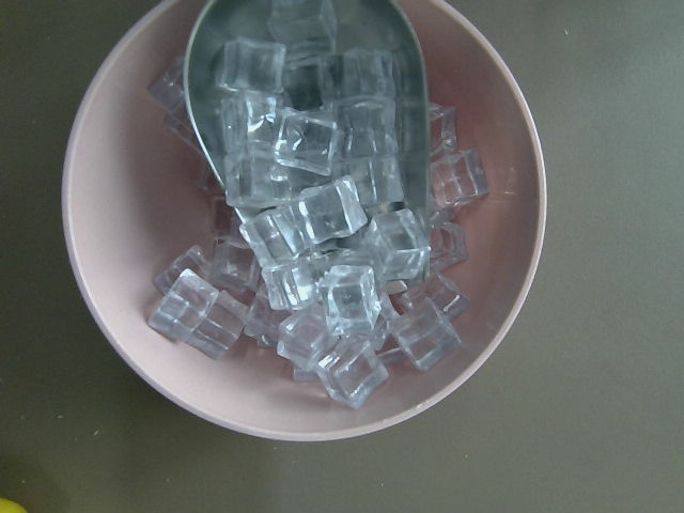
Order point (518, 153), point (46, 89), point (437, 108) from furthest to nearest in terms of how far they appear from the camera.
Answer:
point (46, 89) → point (437, 108) → point (518, 153)

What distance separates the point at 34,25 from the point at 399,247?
0.26 metres

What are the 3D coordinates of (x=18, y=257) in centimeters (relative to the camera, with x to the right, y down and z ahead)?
(-19.7, 0.1, 29.9)

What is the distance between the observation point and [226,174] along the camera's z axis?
0.22 m

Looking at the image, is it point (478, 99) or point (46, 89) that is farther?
point (46, 89)

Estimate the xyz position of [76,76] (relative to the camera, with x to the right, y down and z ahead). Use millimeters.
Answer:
(-160, -107, 296)

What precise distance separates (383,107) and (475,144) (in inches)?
2.41

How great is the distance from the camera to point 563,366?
0.31 m

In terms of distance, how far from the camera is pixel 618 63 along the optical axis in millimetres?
302

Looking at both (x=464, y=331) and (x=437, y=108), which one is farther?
(x=437, y=108)

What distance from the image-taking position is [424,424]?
0.31 meters

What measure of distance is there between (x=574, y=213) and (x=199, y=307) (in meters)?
0.23

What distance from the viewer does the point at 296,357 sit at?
229 mm

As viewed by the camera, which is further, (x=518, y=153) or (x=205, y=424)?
(x=205, y=424)

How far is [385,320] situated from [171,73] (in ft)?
0.50

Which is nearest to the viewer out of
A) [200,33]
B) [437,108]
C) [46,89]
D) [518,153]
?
[200,33]

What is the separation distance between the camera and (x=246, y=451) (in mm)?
305

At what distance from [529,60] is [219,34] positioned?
0.19 m

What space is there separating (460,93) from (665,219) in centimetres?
16.9

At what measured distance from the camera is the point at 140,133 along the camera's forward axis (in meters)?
0.23

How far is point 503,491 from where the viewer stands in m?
0.31

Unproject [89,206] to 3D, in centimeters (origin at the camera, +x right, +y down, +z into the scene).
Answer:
(-10.9, -2.1, 21.2)

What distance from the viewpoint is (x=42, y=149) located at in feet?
0.97
